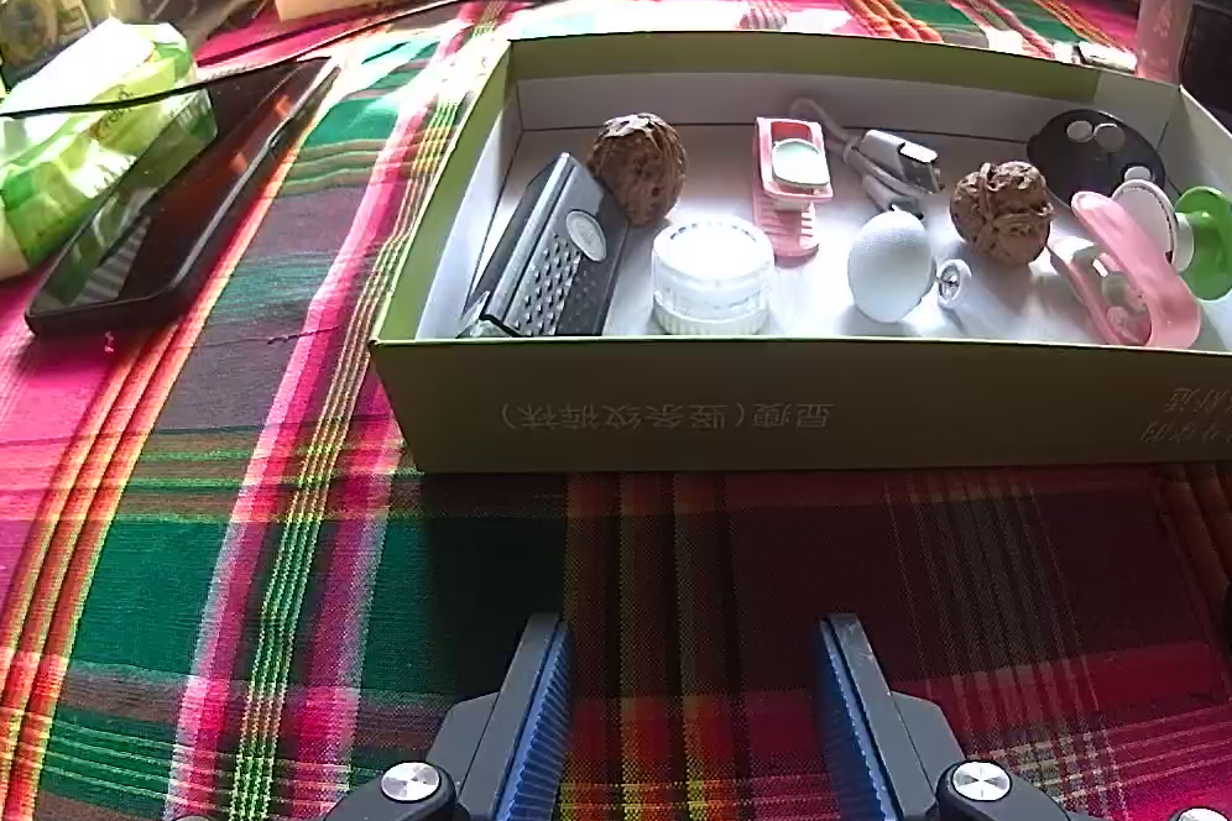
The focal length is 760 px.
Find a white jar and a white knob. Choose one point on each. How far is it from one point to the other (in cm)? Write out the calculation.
White jar: at (713, 278), depth ≈ 16.0 cm
White knob: at (892, 266), depth ≈ 16.1 cm
Difference in the image plane ≈ 4.0 cm
Depth difference = 16.1 − 16.0 = 0.1 cm
Straight-line distance = √(difference in the image plane² + depth difference²) = √(4.0² + 0.1²) = 4.0 cm
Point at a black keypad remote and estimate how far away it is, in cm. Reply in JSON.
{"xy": [558, 260], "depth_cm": 15.3}
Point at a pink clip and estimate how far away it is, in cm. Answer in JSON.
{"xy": [793, 186], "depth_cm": 17.8}
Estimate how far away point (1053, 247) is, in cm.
19.8
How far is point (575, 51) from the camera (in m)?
0.216
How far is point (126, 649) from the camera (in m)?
0.122
